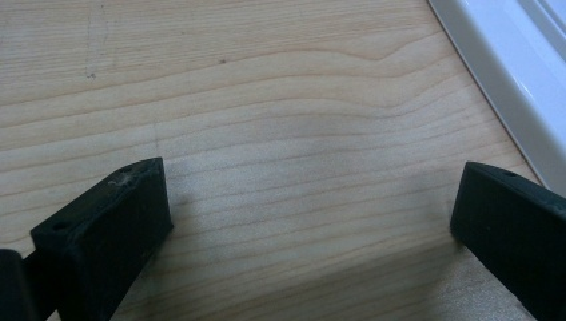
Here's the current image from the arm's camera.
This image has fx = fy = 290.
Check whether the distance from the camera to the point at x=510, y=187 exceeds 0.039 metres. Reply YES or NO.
YES.

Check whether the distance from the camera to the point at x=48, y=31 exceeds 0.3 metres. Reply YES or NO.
NO.

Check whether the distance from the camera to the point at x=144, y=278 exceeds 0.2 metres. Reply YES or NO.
NO.

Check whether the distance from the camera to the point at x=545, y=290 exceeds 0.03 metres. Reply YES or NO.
YES.

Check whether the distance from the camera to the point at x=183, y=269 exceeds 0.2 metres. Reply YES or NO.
NO.

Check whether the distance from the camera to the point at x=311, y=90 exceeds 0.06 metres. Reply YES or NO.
YES.

